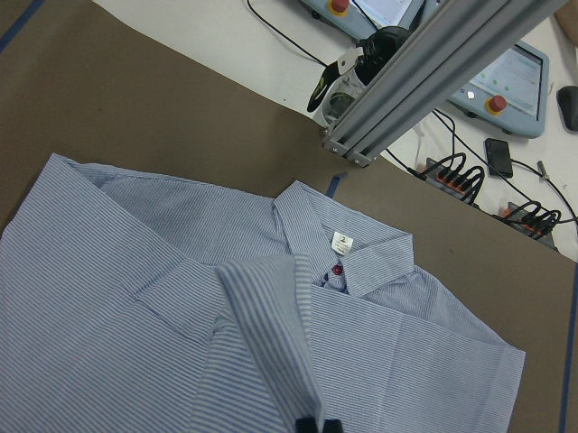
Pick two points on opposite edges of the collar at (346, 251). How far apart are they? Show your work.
True size ≈ 16.4 cm
Opposite edges: (280, 220), (399, 276)
Size in the image = √((399 - 280)² + (276 - 220)²) = 132 px
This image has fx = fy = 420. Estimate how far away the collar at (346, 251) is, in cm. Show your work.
Depth = focal length · true size / size in the image = 420 · 16.4 / 132 = 52.2 cm
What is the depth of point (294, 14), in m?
0.727
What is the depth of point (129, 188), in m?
0.443
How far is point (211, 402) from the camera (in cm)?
20.0
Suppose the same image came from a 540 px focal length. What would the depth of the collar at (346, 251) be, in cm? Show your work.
Depth = focal length · true size / size in the image = 540 · 16.4 / 132 = 67.1 cm
